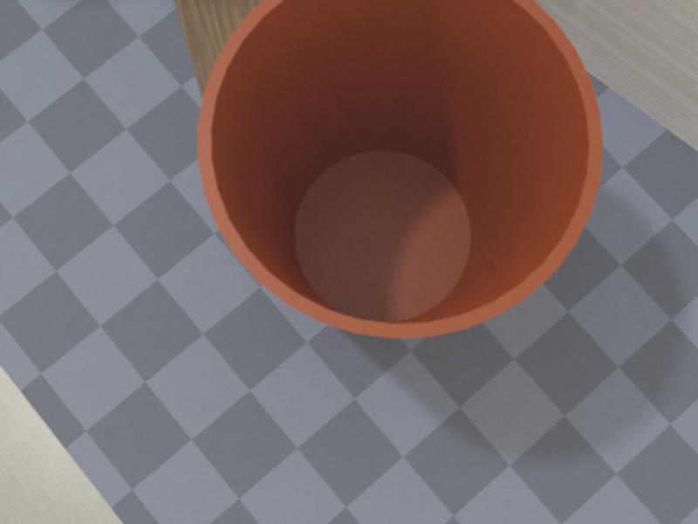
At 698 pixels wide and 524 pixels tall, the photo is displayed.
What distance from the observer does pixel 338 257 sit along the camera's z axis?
290mm

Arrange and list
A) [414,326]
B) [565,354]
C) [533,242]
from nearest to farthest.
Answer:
[414,326]
[533,242]
[565,354]

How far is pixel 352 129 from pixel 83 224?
3.58 inches

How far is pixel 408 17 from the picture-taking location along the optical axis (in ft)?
0.749

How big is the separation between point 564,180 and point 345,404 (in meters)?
0.108

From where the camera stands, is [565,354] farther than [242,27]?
Yes

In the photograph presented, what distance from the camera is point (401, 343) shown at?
289 millimetres

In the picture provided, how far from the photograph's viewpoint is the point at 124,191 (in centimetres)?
29.9

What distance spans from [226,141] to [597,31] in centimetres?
13.2

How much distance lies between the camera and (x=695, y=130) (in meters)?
0.293

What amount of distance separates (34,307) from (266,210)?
8.9 cm

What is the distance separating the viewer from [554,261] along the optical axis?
0.196 m

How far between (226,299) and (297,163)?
50 mm

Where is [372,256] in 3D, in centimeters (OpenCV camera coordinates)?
(0.7, -0.2, 29.1)

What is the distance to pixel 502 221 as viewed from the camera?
25.9 cm

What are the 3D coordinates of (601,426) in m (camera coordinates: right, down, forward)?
(0.077, 0.050, 0.284)

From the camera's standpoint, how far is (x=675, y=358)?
0.289 metres

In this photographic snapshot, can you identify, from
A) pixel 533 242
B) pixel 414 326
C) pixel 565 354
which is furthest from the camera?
pixel 565 354

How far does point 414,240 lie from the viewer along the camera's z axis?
0.957ft

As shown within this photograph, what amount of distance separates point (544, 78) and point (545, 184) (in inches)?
1.01

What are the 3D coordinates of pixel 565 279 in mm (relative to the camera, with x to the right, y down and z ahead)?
(68, 5, 294)

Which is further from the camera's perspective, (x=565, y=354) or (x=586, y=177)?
(x=565, y=354)
